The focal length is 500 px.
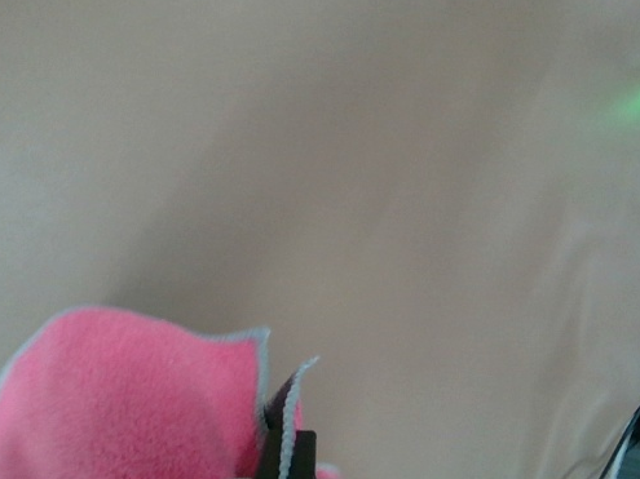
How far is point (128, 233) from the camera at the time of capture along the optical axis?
0.444 meters

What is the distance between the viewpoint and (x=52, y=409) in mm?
189

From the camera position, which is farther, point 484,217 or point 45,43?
point 484,217

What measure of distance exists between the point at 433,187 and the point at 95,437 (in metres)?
0.510

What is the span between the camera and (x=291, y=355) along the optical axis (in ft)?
1.664

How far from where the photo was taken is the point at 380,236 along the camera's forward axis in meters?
0.574

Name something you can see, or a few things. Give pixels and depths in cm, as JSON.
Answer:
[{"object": "cloth", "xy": [111, 421], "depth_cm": 18.4}]

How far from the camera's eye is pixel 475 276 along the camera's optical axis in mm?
639

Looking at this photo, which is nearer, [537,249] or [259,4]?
[259,4]

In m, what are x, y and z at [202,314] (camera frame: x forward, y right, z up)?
(0.468, -0.111, -0.071)

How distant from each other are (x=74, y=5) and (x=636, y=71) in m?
0.859

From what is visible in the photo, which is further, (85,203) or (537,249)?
(537,249)

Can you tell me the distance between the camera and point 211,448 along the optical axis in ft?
0.569

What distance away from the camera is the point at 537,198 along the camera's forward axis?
70.8 cm

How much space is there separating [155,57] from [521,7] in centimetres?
53.1

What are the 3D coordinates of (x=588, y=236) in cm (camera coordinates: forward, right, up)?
(75.9, 40.9, 0.3)

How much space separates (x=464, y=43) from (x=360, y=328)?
0.399 metres

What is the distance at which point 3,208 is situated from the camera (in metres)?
0.400
